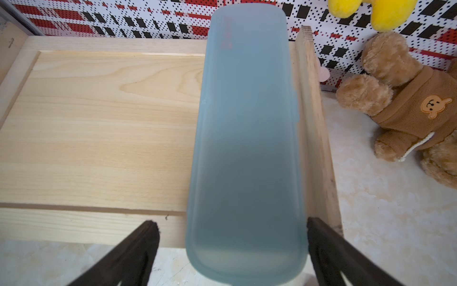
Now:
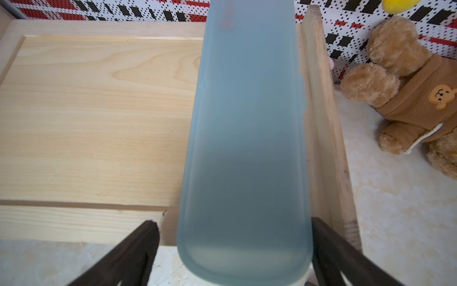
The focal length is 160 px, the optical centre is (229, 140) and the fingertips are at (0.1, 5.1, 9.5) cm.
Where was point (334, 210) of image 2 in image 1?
[322, 216]
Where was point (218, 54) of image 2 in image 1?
[218, 71]
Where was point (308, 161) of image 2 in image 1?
[301, 168]
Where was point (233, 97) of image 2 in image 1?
[232, 111]
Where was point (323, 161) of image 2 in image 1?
[313, 170]
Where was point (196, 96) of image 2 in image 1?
[200, 109]
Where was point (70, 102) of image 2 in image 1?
[81, 113]
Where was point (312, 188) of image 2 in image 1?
[304, 194]
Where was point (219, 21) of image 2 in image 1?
[219, 39]
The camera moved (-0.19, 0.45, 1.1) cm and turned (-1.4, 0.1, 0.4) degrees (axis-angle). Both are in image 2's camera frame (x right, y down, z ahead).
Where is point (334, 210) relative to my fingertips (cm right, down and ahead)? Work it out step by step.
Match in image 1: (322, 216)
Lens distortion: small
Without the rotation = (322, 216) rotated by (1.4, -0.1, -0.4) degrees = (321, 211)
Disparity in x = 321 - 334 = -13 px
Pixels from centre = 321 - 229 = 92 px
Depth = (focal length * move right - pixels from centre * move ahead) / disparity = (160 * (-0.19) - 92 * 1.1) / (-13) = (-30.4 - 101.2) / (-13) = -131.6 / (-13) = 10.1 cm
Right of the camera ~ 6.6 cm
Down from the camera ~ 4.1 cm
From the fingertips = (right, down, depth) - fingertips = (6.6, 4.1, 10.1) - (0.1, 5.1, 9.5) = (6.5, -1.0, 0.6) cm
Is that point where the fingertips would close? no
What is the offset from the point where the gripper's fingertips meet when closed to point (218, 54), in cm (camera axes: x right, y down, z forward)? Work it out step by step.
Match in image 1: (218, 71)
Lens distortion: small
Without the rotation = (218, 71) rotated by (1.4, -0.1, -0.4) degrees = (217, 66)
Disparity in y = 66 - 54 = 12 px
Pixels from centre = 66 - 140 = -74 px
Depth = (focal length * move down - pixels from centre * move ahead) / disparity = (160 * 0.45 - (-74) * 1.1) / 12 = (72 - (-81.4)) / 12 = 153.4 / 12 = 12.8 cm
Right of the camera ~ -0.9 cm
Down from the camera ~ -6.4 cm
From the fingertips = (right, down, depth) - fingertips = (-0.9, -6.4, 12.8) - (0.1, 5.1, 9.5) = (-1.0, -11.5, 3.3) cm
Is that point where the fingertips would close? no
